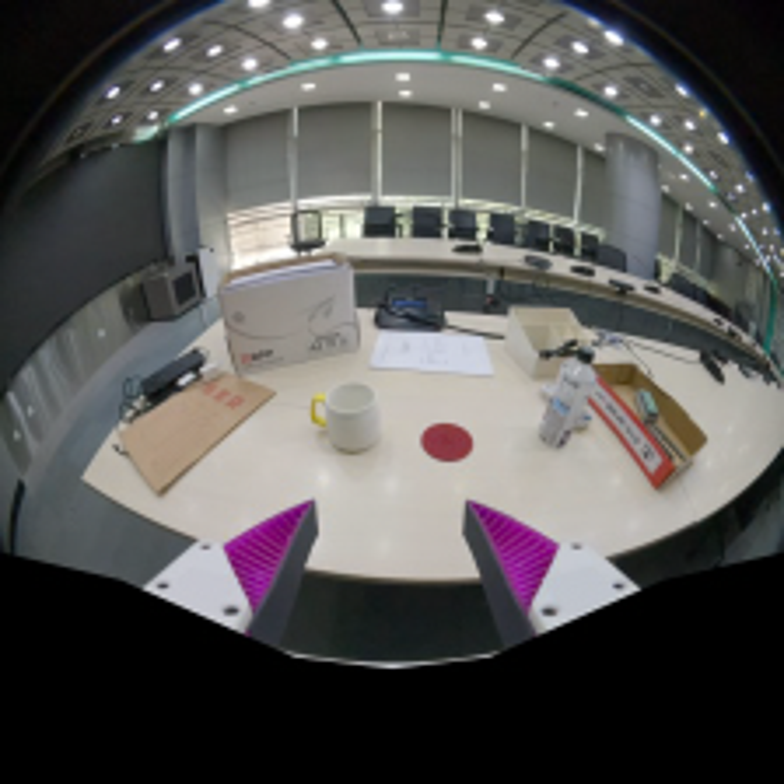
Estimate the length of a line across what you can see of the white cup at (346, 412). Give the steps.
Physical size ≈ 10.9 cm
Edge pixels: (346, 386), (346, 449)
Size in the image = 449 - 386 = 63 px
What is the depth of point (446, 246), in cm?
226.3
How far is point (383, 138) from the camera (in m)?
3.73
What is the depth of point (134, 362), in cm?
246.4
